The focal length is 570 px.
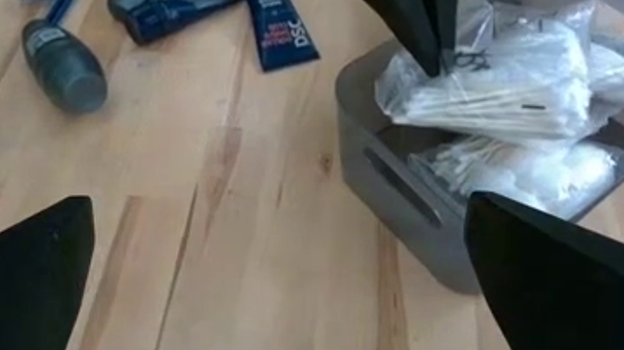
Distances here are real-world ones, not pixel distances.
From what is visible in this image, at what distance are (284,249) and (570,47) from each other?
0.666 feet

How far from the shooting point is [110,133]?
395mm

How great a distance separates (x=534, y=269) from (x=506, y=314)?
0.012 metres

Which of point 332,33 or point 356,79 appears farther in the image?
point 332,33

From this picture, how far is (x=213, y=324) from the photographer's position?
330 millimetres

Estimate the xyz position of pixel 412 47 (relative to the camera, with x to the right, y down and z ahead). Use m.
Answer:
(0.049, -0.064, 0.289)

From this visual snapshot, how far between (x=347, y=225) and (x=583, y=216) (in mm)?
132

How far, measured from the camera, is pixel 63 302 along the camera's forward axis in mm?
88

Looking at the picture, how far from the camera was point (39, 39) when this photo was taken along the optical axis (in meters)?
0.398

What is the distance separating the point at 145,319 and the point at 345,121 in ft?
0.535

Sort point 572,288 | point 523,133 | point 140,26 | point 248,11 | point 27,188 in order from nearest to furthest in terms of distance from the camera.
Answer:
point 572,288 < point 523,133 < point 27,188 < point 140,26 < point 248,11

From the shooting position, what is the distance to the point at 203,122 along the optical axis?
40.3 centimetres

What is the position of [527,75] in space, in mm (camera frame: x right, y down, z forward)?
(116, -55, 322)

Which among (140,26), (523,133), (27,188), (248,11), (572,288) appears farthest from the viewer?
(248,11)

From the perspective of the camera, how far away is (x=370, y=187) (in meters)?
0.351

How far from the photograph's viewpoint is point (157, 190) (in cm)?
37.3

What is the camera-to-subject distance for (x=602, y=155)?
1.158 ft

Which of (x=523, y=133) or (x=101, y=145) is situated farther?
(x=101, y=145)

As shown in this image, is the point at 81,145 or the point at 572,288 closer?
the point at 572,288

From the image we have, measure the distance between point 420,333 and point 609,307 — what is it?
26.7 cm

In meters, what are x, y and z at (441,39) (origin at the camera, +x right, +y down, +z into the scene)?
(0.063, -0.068, 0.286)

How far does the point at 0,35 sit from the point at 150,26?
0.135 meters

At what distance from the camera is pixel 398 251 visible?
14.17 inches
